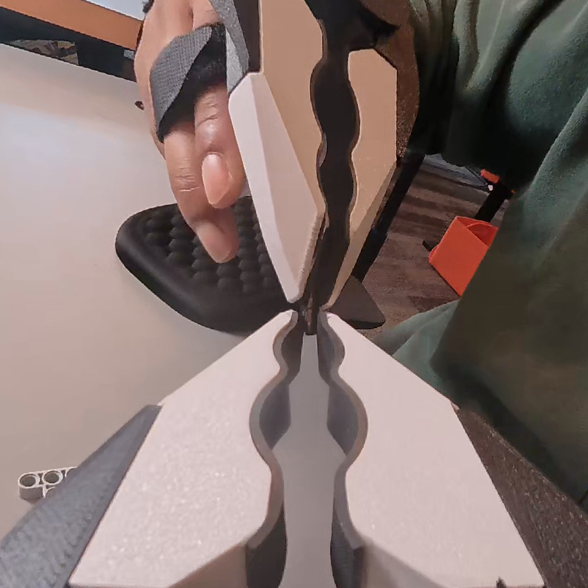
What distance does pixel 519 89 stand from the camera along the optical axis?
1.148 feet

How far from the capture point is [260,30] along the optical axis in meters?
0.156

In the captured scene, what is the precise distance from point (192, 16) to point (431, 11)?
0.774 ft

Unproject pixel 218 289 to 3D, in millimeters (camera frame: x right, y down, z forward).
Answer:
(-47, 1, 316)

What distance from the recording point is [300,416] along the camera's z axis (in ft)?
0.904

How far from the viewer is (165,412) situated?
0.093 m

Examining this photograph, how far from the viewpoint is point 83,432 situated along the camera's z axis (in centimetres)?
21.8

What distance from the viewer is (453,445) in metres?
0.083

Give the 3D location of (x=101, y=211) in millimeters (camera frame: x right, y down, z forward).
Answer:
(-141, -55, 377)

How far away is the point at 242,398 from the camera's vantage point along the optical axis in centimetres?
9.6

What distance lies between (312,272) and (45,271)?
0.213 meters

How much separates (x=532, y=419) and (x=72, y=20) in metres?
0.606

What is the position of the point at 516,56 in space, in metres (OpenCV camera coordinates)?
(0.153, -0.157, 0.355)

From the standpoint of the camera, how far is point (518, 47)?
0.354m

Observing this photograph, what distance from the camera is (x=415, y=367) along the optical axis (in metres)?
0.359
